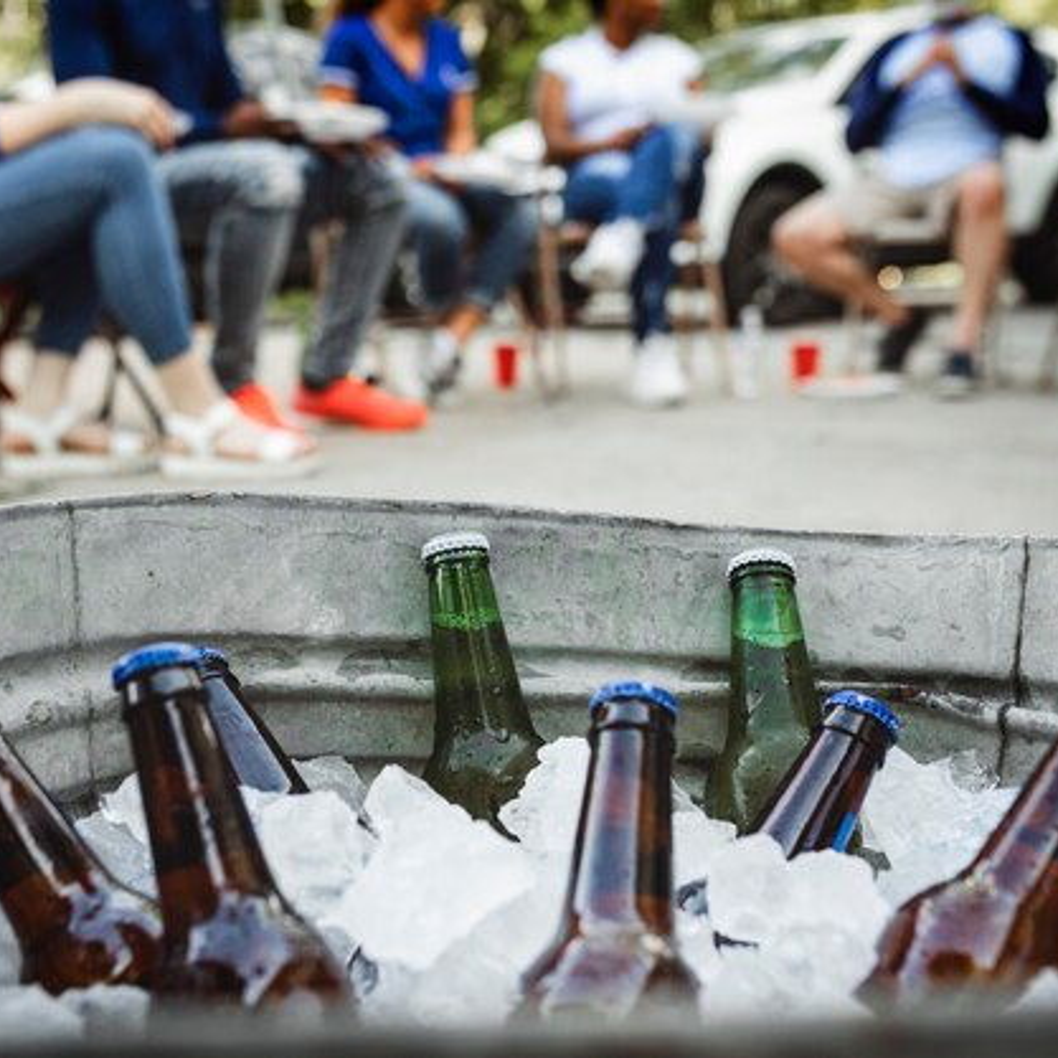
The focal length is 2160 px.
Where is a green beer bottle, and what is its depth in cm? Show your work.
Location: (473, 683)
Endpoints: (455, 534), (493, 825)
Apparent span = √((493 - 455)² + (825 - 534)²) = 293 px
Actual span ≈ 13.4 cm
Distance from the camera = focal length · actual span / apparent span = 2160 · 13.4 / 293 = 98.8 cm
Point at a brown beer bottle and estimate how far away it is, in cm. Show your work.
Location: (211, 853)
Endpoints: (138, 650), (270, 1011)
Apparent span = √((270 - 138)² + (1011 - 650)²) = 384 px
Actual span ≈ 14.6 cm
Distance from the camera = focal length · actual span / apparent span = 2160 · 14.6 / 384 = 82.1 cm
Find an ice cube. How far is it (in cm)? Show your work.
Location: (427, 874)
Endpoints: (376, 960), (463, 810)
Apparent span = √((463 - 376)² + (960 - 810)²) = 173 px
Actual span ≈ 6.9 cm
Distance from the camera = focal length · actual span / apparent span = 2160 · 6.9 / 173 = 86.2 cm
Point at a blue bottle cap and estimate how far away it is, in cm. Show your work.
Location: (635, 693)
Endpoints: (594, 693), (678, 701)
Apparent span = √((678 - 594)² + (701 - 693)²) = 84 px
Actual span ≈ 3.3 cm
Distance from the camera = focal length · actual span / apparent span = 2160 · 3.3 / 84 = 84.9 cm
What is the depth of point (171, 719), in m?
0.819
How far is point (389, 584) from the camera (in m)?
0.991
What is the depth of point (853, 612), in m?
0.982
